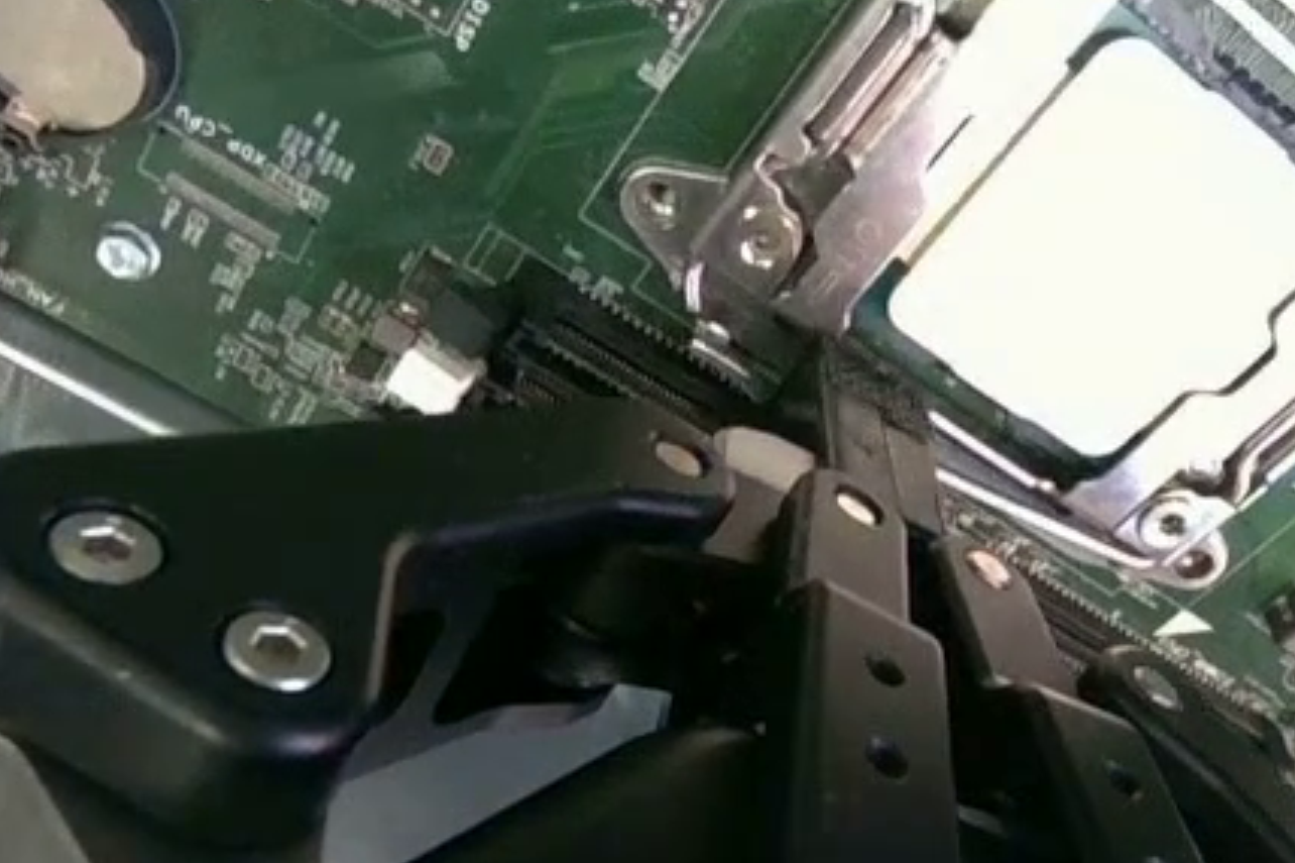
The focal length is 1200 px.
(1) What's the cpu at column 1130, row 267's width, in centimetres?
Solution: 4.4 cm
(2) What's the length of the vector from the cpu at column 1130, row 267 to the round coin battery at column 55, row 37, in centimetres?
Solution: 12.7 cm
